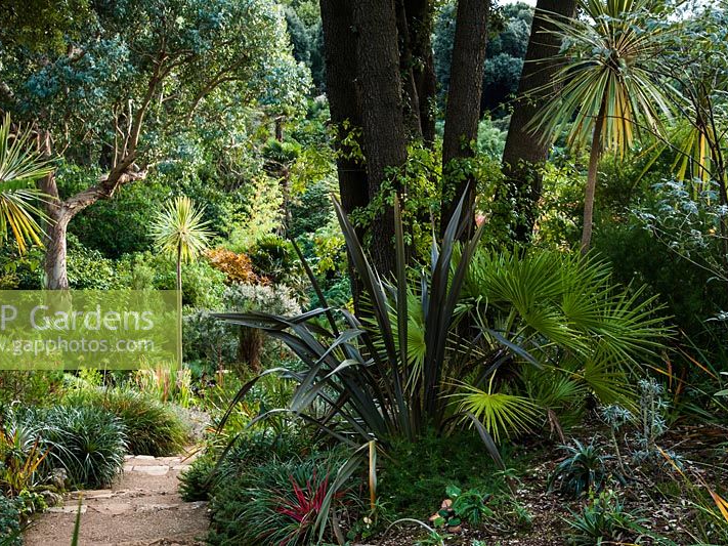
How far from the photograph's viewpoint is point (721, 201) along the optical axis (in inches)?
164

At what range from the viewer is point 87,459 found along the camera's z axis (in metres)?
5.95

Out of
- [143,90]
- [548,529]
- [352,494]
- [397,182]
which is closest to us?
[548,529]

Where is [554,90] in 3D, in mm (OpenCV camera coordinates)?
(1301, -1246, 5426)

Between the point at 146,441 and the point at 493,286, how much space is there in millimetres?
4450

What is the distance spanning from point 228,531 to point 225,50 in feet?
31.3

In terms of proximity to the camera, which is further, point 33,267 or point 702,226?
point 33,267

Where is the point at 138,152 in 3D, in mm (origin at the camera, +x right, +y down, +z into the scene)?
(-3605, -1934, 12554)

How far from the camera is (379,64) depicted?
5316 mm

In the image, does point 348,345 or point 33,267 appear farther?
point 33,267

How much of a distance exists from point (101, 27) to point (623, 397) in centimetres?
981

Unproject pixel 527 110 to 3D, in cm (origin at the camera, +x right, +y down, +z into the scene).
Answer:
(118, -117, 570)

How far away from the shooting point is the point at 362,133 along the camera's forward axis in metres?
5.49

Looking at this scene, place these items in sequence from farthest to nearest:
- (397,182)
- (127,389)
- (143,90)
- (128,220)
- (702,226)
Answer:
(128,220), (143,90), (127,389), (397,182), (702,226)

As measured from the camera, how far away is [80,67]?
1039cm

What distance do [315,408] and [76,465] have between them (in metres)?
2.01

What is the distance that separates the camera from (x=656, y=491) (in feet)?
10.3

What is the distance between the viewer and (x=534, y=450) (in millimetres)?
3846

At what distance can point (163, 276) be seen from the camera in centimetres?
1408

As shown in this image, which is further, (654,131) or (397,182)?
(397,182)

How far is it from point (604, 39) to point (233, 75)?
886 cm

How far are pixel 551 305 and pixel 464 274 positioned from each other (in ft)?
2.06

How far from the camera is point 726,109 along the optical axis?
4130 millimetres
